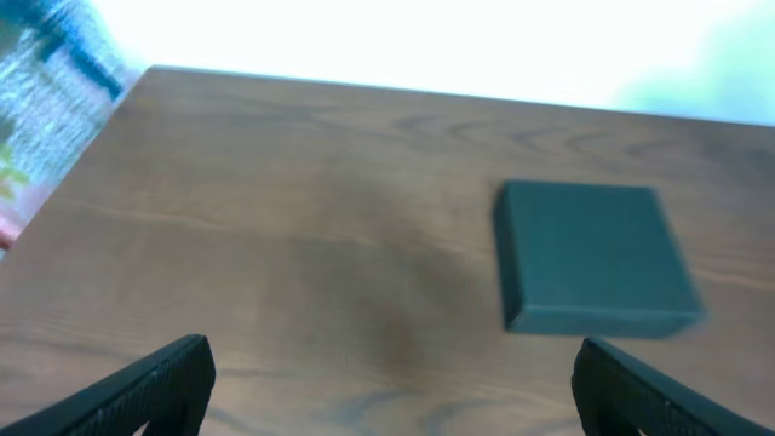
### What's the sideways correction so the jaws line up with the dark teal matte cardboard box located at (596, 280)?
right: 23.3cm

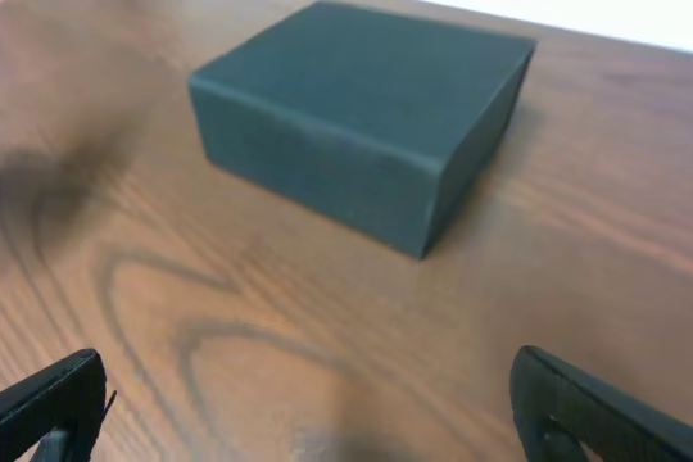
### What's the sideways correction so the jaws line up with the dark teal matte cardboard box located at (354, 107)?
right: 3.2cm

